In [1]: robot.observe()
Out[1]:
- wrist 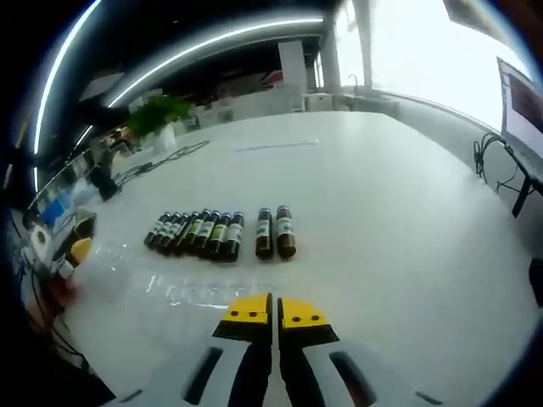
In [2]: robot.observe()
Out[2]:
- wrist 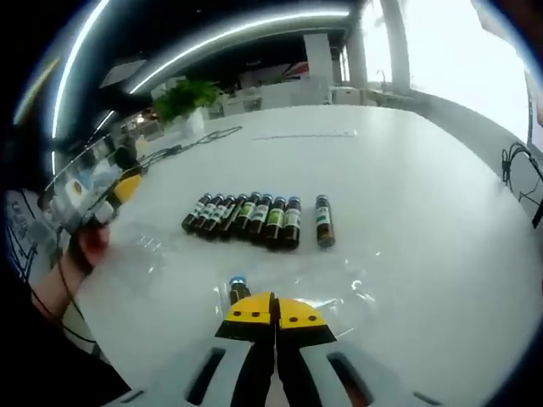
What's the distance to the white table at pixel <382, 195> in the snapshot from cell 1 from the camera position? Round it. ~24 cm
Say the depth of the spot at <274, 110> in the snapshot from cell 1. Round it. ~116 cm
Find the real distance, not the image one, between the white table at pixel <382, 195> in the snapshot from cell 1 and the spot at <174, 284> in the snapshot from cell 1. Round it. ~30 cm
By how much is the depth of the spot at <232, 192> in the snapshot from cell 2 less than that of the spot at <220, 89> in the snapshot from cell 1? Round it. 396 cm
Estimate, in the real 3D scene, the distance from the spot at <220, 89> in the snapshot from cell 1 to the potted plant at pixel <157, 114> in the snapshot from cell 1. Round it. ~493 cm
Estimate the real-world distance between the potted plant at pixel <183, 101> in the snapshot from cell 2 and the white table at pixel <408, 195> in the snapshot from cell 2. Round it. ~92 cm
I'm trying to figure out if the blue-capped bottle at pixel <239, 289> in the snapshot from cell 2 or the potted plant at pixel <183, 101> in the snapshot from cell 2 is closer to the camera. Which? the blue-capped bottle
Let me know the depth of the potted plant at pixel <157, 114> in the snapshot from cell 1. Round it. ~62 cm
